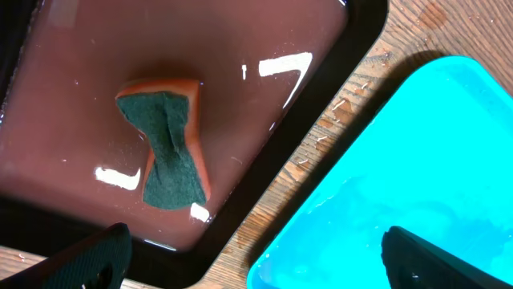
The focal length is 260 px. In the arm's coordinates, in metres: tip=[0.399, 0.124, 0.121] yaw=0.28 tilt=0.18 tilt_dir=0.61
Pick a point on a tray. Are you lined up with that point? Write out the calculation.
Tray: at (401, 160)
Spot straight below the gripper: (230, 128)
Offset right in the picture ≈ 0.160 m
Offset up in the picture ≈ -0.040 m
Picture right, in the arm's axes = (cos(yaw), sin(yaw)) = (cos(0.28), sin(0.28)) = (0.961, 0.276)
Picture up, in the arm's axes = (-sin(yaw), cos(yaw)) = (-0.276, 0.961)
Move = offset right * picture right + offset up * picture up = 0.160 * (0.961, 0.276) + (-0.040) * (-0.276, 0.961) = (0.165, 0.006) m
Target = tip + move = (0.399, 0.124) + (0.165, 0.006) = (0.564, 0.130) m
Distance to move = sqrt(0.165^2 + 0.006^2) = 0.165 m
Lined up (within 0.02 m)? 0.165 >= 0.02, so no
